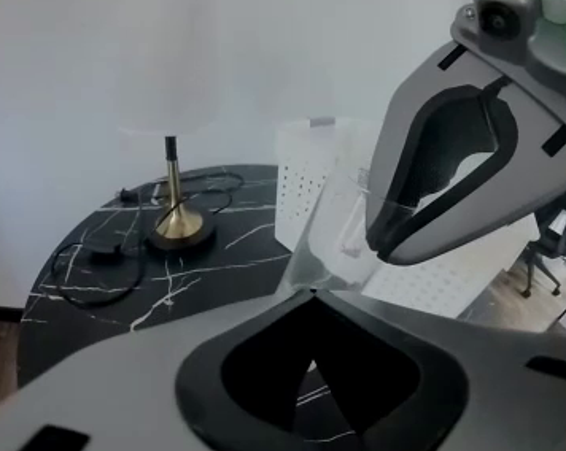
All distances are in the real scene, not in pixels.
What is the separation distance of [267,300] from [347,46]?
0.741 meters

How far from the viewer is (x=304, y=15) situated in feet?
1.566

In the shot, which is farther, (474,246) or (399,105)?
(474,246)

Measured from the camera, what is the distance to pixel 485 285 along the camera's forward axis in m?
0.203

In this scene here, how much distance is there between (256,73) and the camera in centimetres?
55.1

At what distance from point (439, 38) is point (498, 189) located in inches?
38.62

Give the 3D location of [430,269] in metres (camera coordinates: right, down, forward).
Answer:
(0.157, 0.053, 0.236)

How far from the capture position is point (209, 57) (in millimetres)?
264

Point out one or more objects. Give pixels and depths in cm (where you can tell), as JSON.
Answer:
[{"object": "basket", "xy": [325, 185]}, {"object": "table", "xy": [118, 273], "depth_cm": 34.8}]

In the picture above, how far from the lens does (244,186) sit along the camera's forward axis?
0.598 m

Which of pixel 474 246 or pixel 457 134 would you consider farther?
pixel 474 246

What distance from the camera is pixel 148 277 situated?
1.166 feet

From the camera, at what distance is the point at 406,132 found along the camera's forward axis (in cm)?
10.3

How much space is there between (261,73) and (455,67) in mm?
595

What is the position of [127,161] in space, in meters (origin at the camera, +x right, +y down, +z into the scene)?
(-0.429, -0.158, 0.592)

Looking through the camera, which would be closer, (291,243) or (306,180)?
(306,180)

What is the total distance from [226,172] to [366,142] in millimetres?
382

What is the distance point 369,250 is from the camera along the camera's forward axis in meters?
0.120
